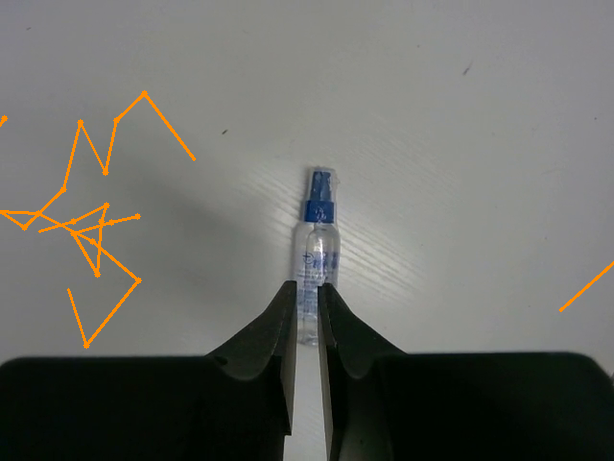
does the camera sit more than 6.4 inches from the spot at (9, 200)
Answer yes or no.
Yes
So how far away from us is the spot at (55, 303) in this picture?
10.7 inches
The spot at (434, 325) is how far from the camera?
12.5 inches
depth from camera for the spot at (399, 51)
11.7 inches
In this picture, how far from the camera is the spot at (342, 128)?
11.6 inches
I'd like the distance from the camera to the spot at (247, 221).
11.4 inches
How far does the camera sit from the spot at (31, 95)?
10.3 inches
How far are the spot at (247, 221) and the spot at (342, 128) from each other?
4.1 inches
